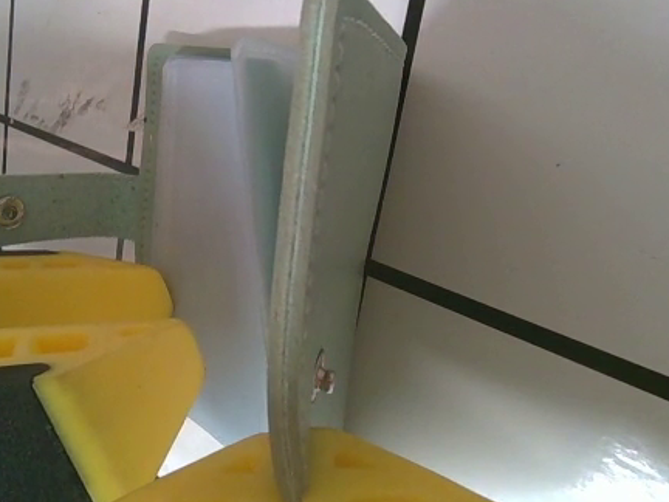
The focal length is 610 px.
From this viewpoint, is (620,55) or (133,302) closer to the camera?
(620,55)

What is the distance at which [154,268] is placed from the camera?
6.73 inches

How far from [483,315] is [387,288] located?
2.3 cm

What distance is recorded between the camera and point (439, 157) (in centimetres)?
12.8

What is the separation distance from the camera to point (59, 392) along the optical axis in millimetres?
98

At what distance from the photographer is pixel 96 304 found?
161 millimetres

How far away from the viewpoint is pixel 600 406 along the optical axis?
0.113m

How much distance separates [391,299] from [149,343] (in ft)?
0.175

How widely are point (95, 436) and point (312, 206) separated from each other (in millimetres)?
66

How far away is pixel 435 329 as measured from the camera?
0.132 meters

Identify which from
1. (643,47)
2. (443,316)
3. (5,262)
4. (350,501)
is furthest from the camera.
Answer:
(5,262)

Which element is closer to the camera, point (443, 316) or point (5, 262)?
point (443, 316)

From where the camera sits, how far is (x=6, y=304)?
0.499ft

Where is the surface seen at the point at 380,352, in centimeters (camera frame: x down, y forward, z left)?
(2.3, 14.2, -1.0)

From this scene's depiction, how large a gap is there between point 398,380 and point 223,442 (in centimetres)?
5.3

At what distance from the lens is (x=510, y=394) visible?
4.85 inches

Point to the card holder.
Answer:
[322, 172]

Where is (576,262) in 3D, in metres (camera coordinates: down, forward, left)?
(0.002, 0.113, -0.043)
